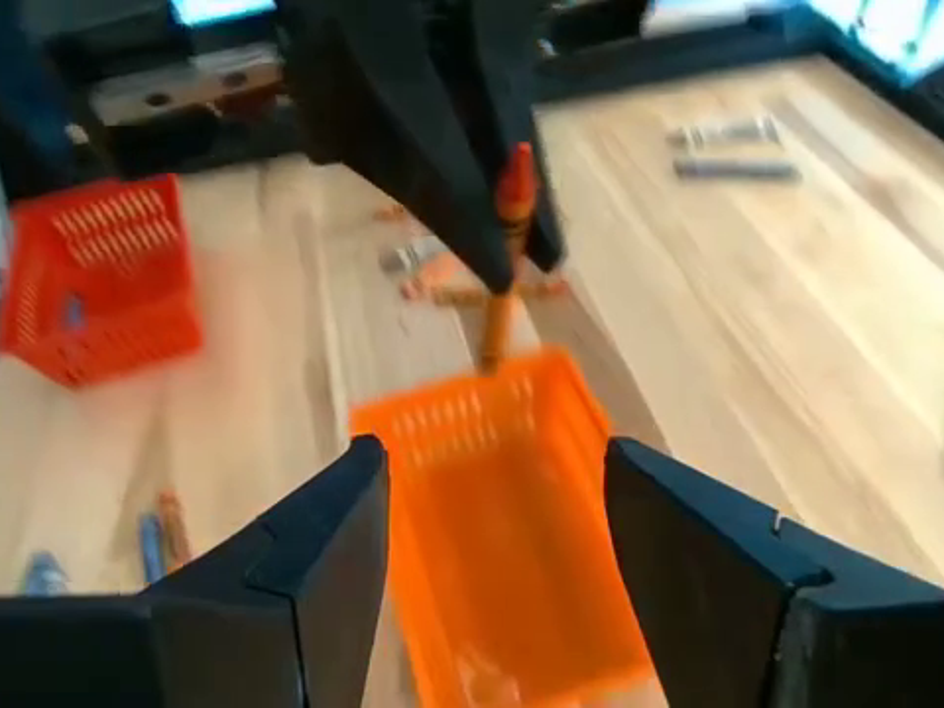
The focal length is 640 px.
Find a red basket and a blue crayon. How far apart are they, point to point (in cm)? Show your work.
Red basket: pixel (105, 323), depth ≈ 36.7 cm
Blue crayon: pixel (148, 524), depth ≈ 33.9 cm
Difference across the image ≈ 11.5 cm
Depth difference = 36.7 - 33.9 = 2.8 cm
Distance = √(difference across the image² + depth difference²) = √(11.5² + 2.8²) = 11.8 cm
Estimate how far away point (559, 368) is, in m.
0.327
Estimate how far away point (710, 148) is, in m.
0.518
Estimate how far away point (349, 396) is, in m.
0.386
